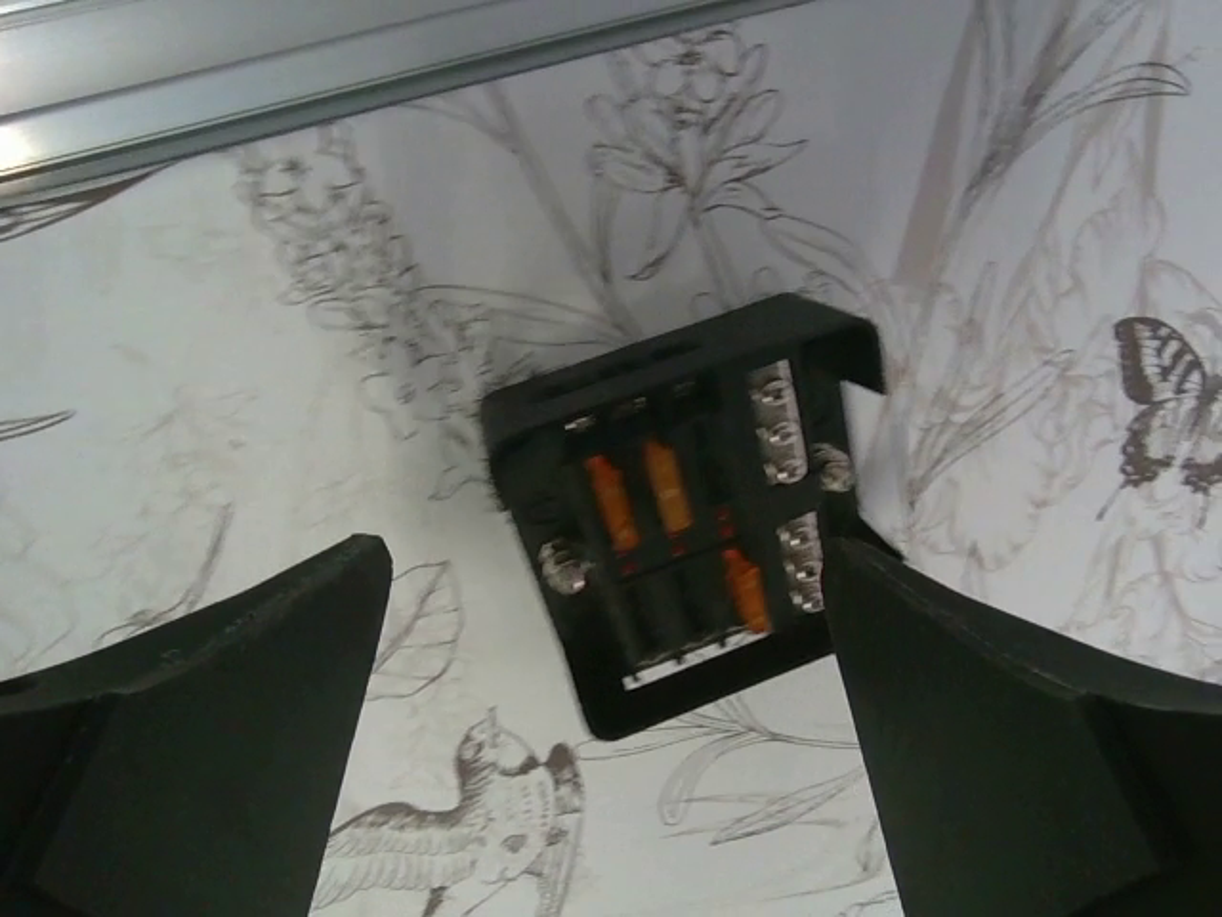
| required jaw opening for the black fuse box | 8 cm. |
